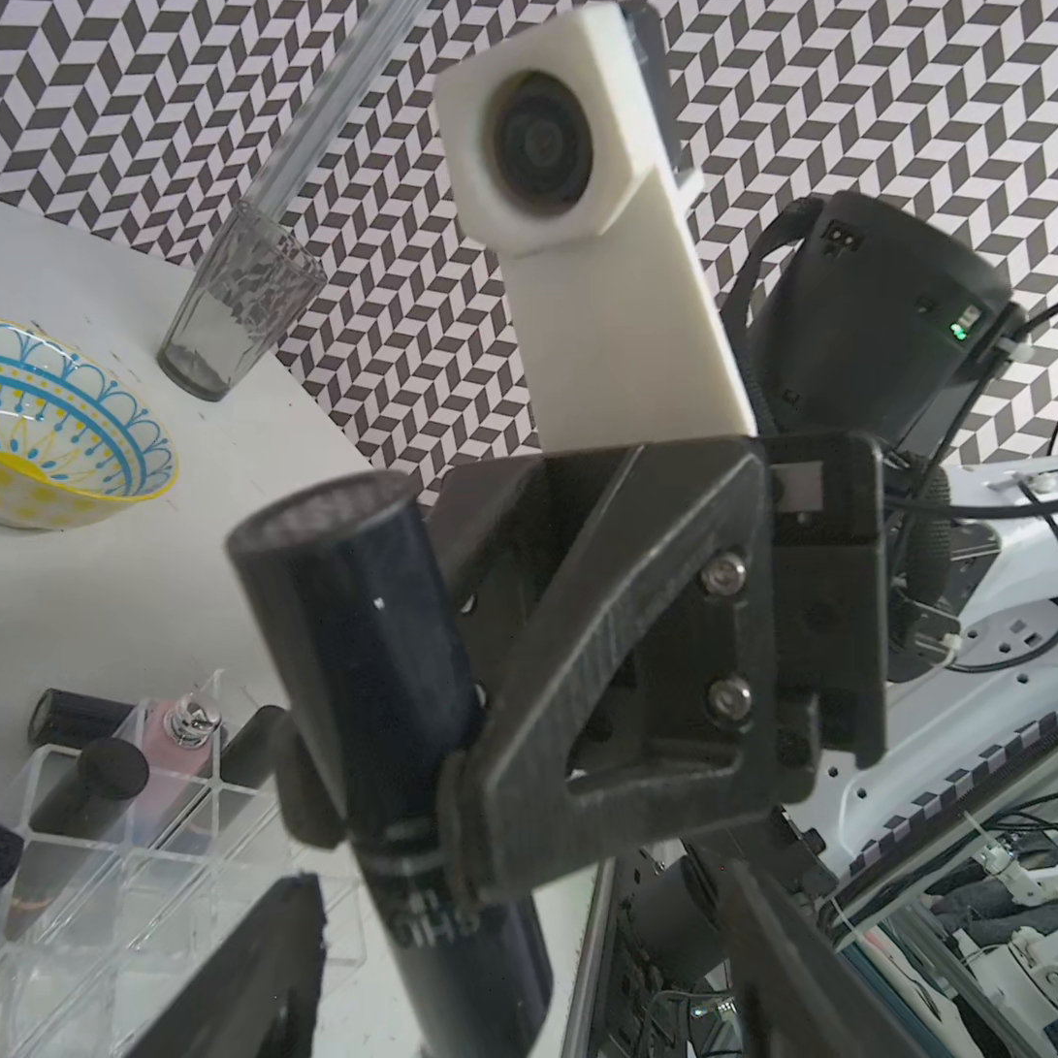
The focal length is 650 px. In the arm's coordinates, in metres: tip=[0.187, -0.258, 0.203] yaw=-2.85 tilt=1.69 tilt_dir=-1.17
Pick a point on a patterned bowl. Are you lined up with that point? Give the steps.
Patterned bowl: at (35, 437)
Where the gripper would land if it went straight down: (498, 889)
Offset right in the image ≈ -0.197 m
Offset up in the image ≈ 0.277 m
Image right, in the arm's axes = (cos(yaw), sin(yaw)) = (cos(-2.85), sin(-2.85)) = (-0.958, -0.287)
Image up, in the arm's axes = (-sin(yaw), cos(yaw)) = (0.287, -0.958)
Move = offset right · image right + offset up · image up = -0.197 · (-0.958, -0.287) + 0.277 · (0.287, -0.958) = (0.268, -0.209) m
Target = tip + move = (0.187, -0.258) + (0.268, -0.209) = (0.455, -0.467) m
Length of the move = √(0.268² + (-0.209)²) = 0.340 m
Lined up (within 0.02 m)? 0.340 ≥ 0.02, so no
